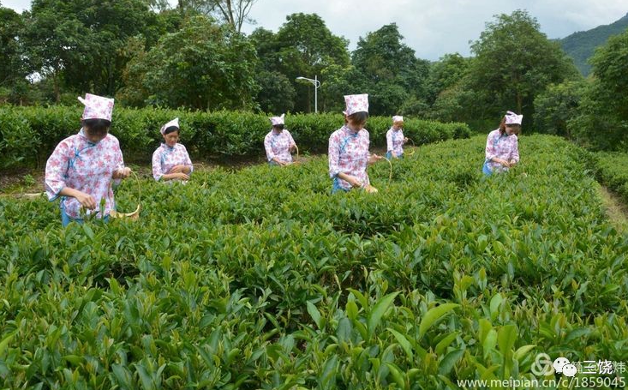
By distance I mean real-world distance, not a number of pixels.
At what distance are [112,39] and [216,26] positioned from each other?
13.1 m

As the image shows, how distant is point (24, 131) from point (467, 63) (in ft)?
152

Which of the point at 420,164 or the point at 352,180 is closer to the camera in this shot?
the point at 352,180

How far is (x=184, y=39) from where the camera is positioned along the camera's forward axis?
55.5ft

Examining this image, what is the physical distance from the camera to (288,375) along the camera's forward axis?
1.50 meters

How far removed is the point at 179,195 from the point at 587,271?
3633 mm

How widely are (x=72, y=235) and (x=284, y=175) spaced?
3641mm

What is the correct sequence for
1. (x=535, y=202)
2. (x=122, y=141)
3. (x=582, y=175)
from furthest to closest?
(x=122, y=141) > (x=582, y=175) > (x=535, y=202)

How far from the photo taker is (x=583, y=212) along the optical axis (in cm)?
374

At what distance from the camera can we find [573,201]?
407cm

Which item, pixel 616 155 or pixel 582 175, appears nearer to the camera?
pixel 582 175

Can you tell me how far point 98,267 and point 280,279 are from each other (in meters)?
1.12

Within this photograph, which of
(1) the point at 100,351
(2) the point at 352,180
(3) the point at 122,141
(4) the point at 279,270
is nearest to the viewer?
(1) the point at 100,351

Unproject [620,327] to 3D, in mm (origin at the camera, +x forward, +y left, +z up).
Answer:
(1758, -1147, -497)

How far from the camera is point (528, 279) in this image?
8.11 ft

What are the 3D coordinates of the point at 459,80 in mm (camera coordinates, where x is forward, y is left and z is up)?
(45007, -13944, 10993)

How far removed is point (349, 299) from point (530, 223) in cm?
194

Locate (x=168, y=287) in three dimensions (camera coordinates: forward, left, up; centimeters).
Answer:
(214, 67, -42)

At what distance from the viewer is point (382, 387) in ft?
4.90

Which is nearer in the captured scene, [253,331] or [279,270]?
[253,331]

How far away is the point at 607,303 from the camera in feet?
7.13

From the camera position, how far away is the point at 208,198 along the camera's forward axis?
15.2ft

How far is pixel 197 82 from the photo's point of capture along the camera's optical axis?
16062mm
